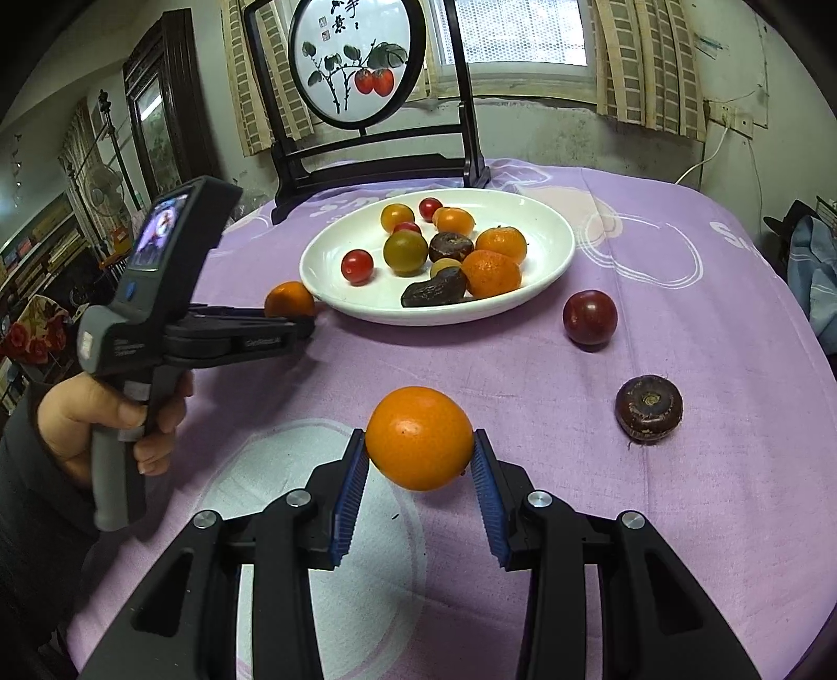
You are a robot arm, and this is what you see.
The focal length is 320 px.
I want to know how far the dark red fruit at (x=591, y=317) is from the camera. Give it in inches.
Close to 7 inches.
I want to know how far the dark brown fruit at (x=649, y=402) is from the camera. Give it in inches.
Close to 6 inches.
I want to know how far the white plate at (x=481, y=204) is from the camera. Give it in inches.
Close to 14 inches.
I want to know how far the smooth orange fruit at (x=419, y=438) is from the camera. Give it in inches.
Close to 4 inches.
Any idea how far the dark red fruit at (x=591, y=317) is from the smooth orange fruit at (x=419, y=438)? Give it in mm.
Estimated: 148 millimetres.
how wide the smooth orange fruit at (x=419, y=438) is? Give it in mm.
The smooth orange fruit at (x=419, y=438): about 37 millimetres.
